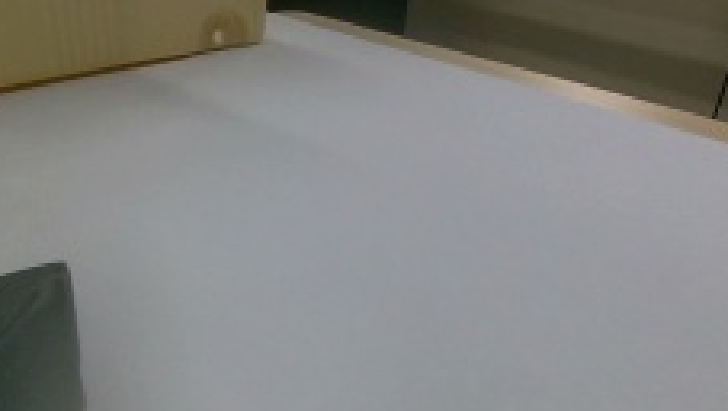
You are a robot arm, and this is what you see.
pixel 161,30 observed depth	52.6 centimetres
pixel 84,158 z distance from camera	38.0 centimetres
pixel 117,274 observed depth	28.0 centimetres
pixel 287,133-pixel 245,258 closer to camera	pixel 245,258
